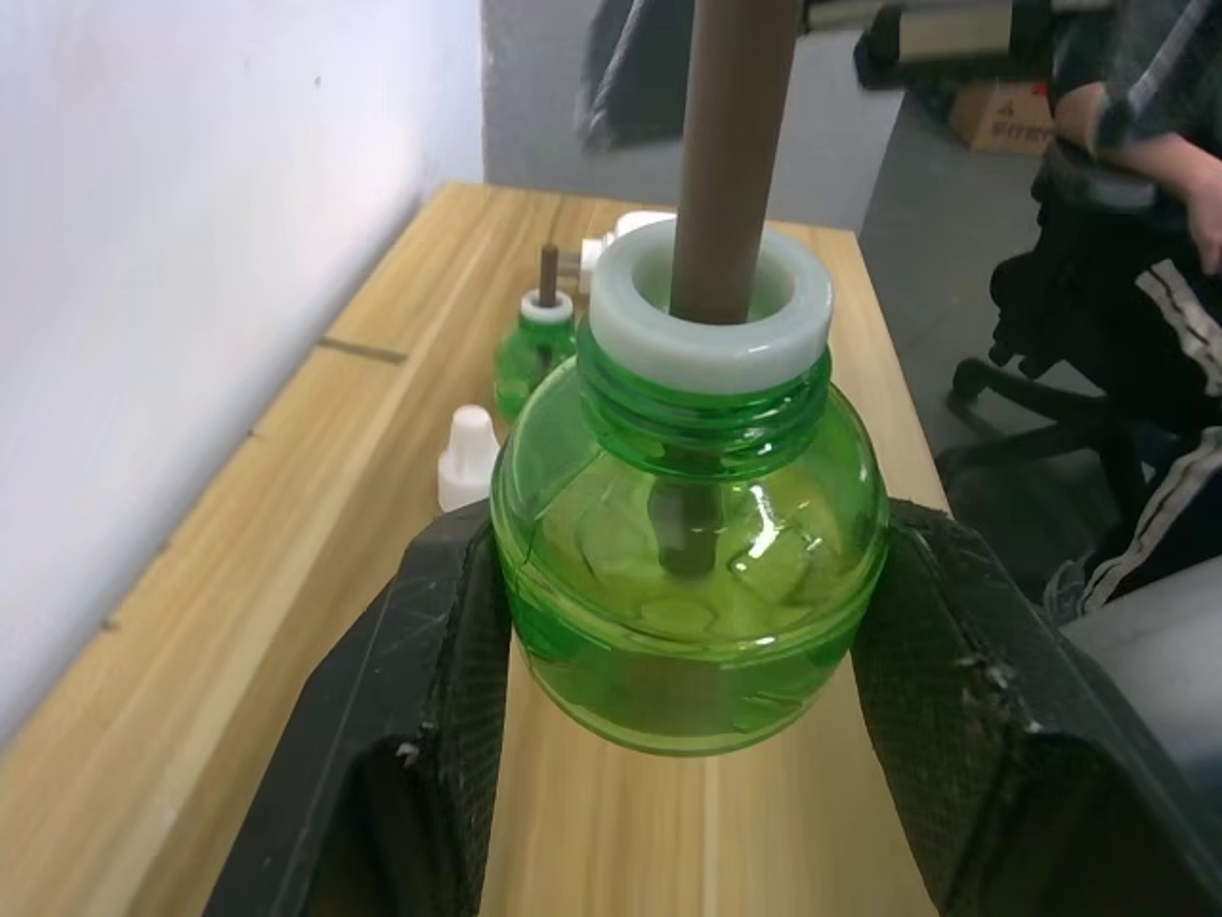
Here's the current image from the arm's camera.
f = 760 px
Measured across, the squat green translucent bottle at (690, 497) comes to 1.5 inches.
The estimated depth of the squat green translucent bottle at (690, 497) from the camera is 2.7 inches.
